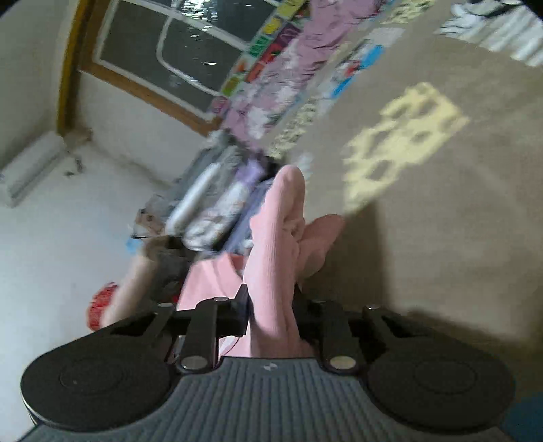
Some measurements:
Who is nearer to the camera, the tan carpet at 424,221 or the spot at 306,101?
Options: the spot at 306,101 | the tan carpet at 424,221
the tan carpet at 424,221
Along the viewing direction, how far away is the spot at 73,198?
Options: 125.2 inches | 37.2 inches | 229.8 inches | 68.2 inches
68.2 inches
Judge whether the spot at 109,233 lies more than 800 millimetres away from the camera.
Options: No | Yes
Yes
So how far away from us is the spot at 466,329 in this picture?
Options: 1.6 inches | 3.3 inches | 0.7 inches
3.3 inches
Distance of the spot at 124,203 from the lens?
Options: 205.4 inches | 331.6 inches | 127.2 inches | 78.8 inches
78.8 inches
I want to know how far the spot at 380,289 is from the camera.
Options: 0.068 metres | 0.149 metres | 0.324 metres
0.149 metres
